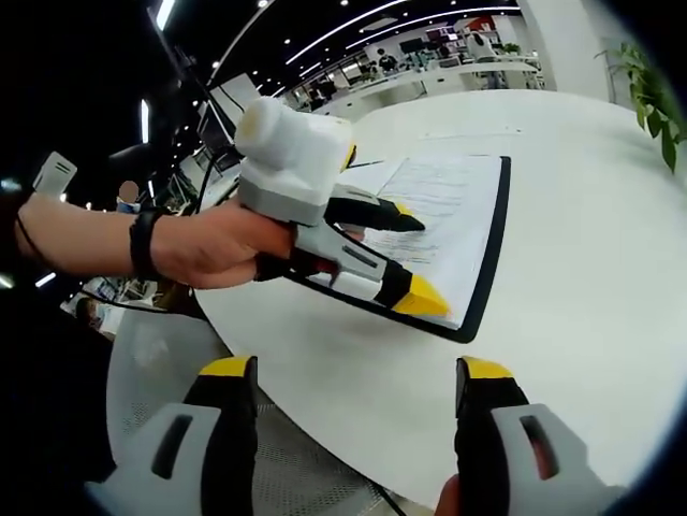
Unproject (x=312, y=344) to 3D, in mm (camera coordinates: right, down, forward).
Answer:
(-43, 89, 236)

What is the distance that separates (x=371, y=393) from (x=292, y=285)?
19.9 cm

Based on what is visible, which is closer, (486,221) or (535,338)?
(535,338)

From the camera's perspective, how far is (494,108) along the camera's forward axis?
1.516 ft

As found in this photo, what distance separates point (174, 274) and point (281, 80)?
600.9 cm

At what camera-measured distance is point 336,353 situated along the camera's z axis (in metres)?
0.216

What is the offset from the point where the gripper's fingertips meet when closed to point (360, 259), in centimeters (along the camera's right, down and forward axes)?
(0.2, -6.4, 3.6)

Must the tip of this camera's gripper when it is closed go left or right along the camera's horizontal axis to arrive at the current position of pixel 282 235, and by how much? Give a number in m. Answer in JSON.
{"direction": "left", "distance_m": 0.051}

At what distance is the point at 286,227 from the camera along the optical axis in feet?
0.491

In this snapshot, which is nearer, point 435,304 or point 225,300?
point 435,304

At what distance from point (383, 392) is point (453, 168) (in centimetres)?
33.4

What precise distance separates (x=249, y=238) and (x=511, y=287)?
0.222 meters

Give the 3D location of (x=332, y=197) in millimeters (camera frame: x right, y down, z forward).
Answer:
(-17, -58, 194)

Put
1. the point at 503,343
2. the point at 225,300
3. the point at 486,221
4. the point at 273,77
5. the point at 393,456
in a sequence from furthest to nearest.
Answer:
the point at 273,77, the point at 225,300, the point at 486,221, the point at 503,343, the point at 393,456

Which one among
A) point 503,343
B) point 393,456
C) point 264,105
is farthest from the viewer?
point 503,343

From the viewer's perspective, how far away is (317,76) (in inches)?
160.93

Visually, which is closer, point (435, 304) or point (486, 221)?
point (435, 304)

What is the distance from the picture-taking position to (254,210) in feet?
0.461

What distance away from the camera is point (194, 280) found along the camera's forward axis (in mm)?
150

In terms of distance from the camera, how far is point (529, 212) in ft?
0.682

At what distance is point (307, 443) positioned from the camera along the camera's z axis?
0.522 feet

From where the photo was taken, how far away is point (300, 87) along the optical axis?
4190mm

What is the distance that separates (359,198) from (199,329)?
0.373 meters

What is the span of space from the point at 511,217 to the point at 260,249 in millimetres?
266

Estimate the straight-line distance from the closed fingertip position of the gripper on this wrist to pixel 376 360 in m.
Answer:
0.074

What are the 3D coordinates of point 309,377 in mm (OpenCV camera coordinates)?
(-43, 117, 209)

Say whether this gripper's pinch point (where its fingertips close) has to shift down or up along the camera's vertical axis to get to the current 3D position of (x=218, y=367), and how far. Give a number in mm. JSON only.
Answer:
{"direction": "up", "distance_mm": 19}
